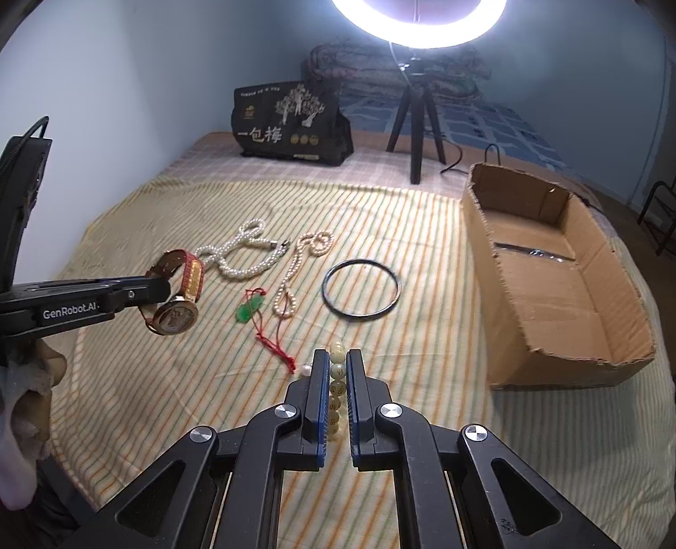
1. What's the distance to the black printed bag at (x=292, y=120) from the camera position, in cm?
41.5 centimetres
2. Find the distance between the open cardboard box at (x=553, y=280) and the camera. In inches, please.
9.2 inches
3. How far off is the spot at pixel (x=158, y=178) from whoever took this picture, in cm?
44.6 centimetres
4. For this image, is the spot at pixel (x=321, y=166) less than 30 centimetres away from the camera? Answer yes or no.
no
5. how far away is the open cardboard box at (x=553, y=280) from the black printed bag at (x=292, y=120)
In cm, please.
45.2 centimetres
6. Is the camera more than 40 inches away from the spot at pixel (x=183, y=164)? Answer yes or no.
no
